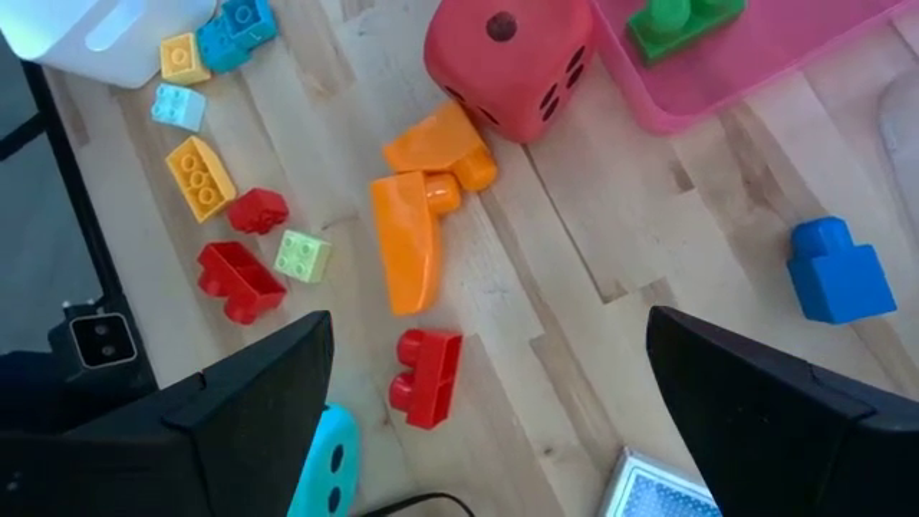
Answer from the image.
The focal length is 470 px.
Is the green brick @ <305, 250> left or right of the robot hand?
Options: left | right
left
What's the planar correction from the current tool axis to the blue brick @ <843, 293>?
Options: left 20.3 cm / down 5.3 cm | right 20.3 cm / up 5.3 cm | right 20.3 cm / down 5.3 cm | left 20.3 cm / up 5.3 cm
right 20.3 cm / down 5.3 cm
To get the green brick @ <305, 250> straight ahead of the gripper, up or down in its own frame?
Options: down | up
down
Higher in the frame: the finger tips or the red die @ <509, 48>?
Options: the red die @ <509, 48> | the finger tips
the red die @ <509, 48>
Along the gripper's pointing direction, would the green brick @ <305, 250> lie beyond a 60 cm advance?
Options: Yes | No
No
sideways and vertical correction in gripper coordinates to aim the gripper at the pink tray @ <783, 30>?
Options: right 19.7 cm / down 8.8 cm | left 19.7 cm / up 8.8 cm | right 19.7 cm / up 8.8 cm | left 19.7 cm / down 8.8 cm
right 19.7 cm / up 8.8 cm
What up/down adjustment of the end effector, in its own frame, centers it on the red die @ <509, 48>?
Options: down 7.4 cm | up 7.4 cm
up 7.4 cm
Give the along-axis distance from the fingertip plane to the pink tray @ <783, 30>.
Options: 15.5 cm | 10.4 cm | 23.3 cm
23.3 cm
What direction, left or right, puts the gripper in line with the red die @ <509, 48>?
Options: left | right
right
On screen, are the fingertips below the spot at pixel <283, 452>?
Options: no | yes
no
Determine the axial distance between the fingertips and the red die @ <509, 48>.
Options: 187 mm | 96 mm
187 mm
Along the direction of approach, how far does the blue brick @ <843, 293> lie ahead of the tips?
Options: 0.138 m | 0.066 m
0.138 m
